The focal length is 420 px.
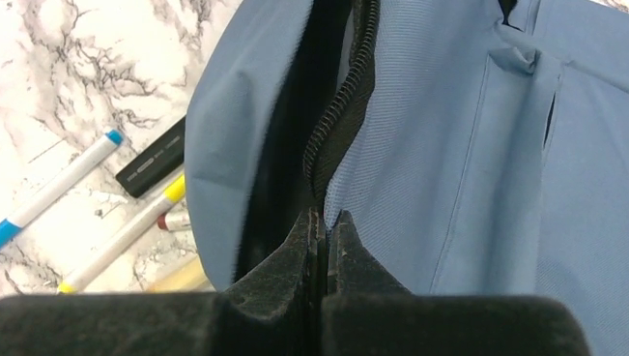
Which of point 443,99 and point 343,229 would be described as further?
point 443,99

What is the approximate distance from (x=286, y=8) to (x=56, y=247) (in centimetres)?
25.6

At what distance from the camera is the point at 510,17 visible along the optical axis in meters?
0.311

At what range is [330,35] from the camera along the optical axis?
16.4 cm

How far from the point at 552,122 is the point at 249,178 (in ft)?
0.711

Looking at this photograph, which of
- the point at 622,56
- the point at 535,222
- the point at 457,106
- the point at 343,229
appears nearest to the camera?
the point at 343,229

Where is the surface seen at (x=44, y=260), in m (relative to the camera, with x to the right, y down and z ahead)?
(-0.191, 0.058, 0.312)

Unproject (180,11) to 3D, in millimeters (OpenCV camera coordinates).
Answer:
(-114, -143, 362)

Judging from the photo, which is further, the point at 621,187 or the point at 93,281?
the point at 93,281

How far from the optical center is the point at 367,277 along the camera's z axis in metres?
0.086

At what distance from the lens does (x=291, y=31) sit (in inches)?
6.17

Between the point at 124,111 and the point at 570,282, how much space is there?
0.339 metres

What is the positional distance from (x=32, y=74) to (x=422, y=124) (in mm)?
312

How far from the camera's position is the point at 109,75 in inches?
13.64

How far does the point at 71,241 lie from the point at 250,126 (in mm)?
224

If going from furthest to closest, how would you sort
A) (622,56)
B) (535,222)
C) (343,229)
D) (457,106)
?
(622,56)
(457,106)
(535,222)
(343,229)

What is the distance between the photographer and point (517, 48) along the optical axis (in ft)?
0.976

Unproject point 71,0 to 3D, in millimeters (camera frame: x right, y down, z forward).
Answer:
(-205, -150, 362)

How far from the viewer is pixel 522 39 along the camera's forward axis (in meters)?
0.300

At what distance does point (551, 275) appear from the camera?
24.0cm

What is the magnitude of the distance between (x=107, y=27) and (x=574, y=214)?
0.382 m

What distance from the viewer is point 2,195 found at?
1.059 feet

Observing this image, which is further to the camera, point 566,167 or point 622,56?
point 622,56
